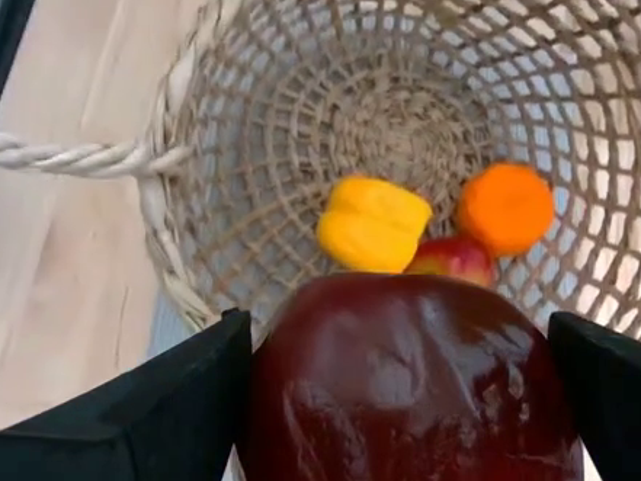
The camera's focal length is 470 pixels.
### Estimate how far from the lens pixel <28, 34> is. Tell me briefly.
Around 0.390 m.

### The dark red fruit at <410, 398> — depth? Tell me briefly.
Roughly 0.082 m from the viewpoint.

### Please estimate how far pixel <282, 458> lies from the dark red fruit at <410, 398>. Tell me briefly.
roughly 0.025 m

